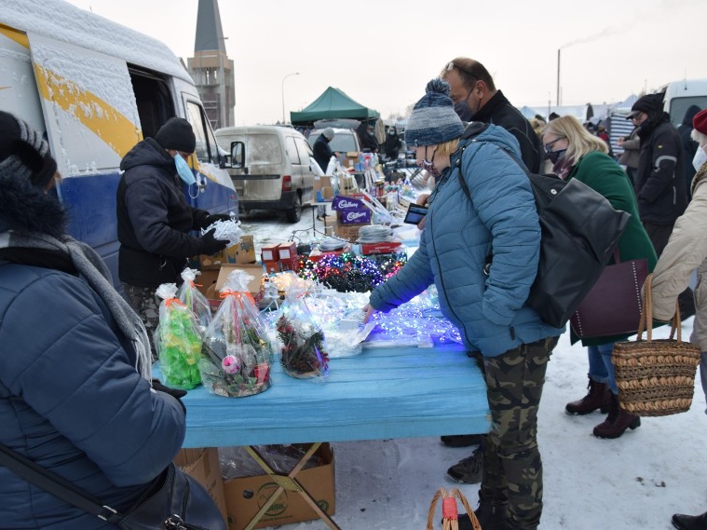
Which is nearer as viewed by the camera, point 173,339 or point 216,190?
point 173,339

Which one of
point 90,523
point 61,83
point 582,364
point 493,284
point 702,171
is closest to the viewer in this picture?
point 90,523

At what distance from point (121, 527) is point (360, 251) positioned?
115 inches

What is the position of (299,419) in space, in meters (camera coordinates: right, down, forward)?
(-0.21, 0.60, 2.01)

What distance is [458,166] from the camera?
2.00 m

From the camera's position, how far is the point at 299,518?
2.52 meters

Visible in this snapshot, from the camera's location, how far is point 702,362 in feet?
7.63

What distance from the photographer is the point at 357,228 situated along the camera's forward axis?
493cm

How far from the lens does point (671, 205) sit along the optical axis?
5.06 meters

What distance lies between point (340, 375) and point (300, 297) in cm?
48

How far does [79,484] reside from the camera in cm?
110

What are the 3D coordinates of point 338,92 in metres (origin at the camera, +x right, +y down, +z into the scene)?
(-0.65, -7.53, 22.52)

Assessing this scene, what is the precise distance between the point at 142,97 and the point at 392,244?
3.53m

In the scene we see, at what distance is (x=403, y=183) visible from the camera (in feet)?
40.4

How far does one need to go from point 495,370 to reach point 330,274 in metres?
1.54

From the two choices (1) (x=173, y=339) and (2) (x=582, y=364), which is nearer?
(1) (x=173, y=339)

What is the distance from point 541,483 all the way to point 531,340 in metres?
0.62

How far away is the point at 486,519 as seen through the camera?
2.40 m

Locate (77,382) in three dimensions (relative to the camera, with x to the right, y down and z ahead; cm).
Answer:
(-53, 23, 99)

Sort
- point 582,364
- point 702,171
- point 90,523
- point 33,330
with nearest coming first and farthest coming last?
point 33,330 < point 90,523 < point 702,171 < point 582,364

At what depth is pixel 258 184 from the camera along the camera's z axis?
33.6 feet

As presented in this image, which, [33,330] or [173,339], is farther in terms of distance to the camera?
[173,339]

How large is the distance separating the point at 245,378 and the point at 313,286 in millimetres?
1111
